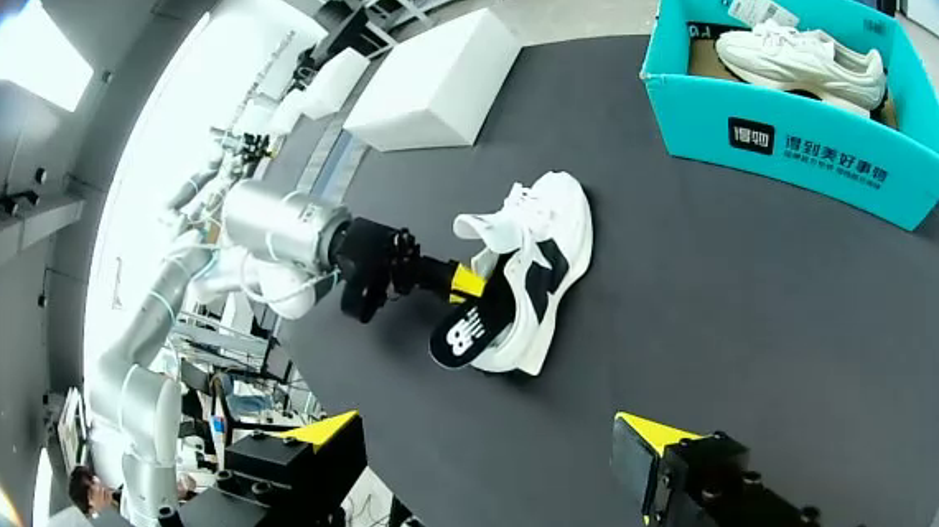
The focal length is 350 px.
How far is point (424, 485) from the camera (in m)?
0.515
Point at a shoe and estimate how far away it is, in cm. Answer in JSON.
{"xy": [542, 224], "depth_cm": 42.6}
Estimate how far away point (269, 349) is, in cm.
178.7
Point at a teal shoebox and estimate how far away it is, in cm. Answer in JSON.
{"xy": [715, 117], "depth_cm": 29.1}
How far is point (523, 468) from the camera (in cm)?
42.7
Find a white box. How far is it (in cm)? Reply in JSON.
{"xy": [429, 97], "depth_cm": 55.2}
